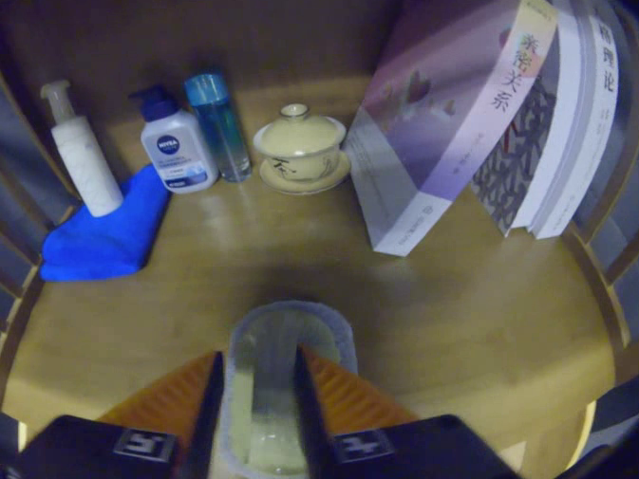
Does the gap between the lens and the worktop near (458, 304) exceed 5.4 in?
yes
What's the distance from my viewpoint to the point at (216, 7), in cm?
around 17.7 cm
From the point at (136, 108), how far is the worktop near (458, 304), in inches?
around 13.9 in
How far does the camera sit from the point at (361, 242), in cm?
around 24.0 cm
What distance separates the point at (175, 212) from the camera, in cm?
around 28.6 cm
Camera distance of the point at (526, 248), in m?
around 0.217 m
